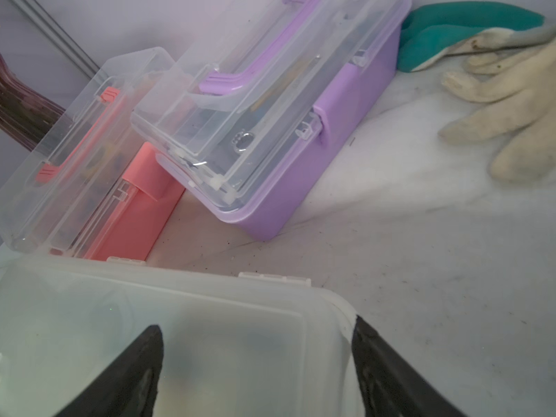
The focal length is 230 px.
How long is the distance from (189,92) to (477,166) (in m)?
0.269

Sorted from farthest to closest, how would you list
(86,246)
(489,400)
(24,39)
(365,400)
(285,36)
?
1. (24,39)
2. (86,246)
3. (285,36)
4. (489,400)
5. (365,400)

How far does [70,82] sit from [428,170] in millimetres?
797

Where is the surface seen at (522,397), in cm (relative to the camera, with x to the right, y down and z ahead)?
(14.1, 10.3, 15.4)

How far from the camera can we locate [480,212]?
203mm

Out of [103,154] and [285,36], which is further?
[103,154]

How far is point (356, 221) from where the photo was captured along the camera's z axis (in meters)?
0.232

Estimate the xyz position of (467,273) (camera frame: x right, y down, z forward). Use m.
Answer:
(0.138, 0.045, 0.188)

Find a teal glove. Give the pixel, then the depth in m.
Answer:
(459,28), 0.253 m

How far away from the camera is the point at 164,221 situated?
0.312m

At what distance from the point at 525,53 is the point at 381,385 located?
0.296 m

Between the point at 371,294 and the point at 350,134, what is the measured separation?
0.549 feet

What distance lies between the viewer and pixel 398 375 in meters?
0.072

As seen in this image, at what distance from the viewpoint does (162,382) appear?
0.106m

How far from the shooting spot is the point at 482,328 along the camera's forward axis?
0.173 m

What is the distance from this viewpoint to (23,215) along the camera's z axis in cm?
24.6

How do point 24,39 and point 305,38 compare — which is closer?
point 305,38

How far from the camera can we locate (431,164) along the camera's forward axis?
23.4 centimetres
